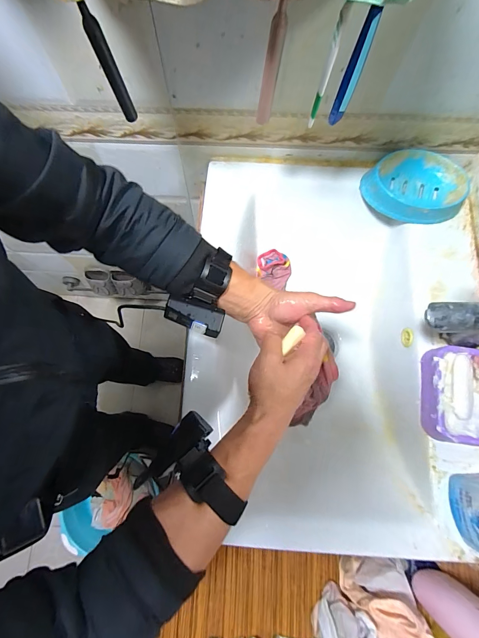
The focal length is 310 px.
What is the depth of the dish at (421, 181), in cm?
50.6
